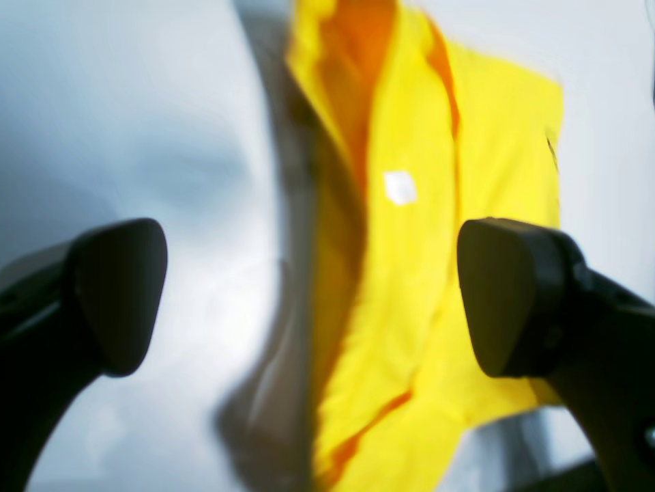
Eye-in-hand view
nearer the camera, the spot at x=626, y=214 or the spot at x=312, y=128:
the spot at x=312, y=128
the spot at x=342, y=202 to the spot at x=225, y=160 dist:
2.0 in
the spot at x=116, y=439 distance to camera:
4.8 in
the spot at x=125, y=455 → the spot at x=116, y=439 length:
0.3 in
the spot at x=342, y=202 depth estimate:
6.3 in
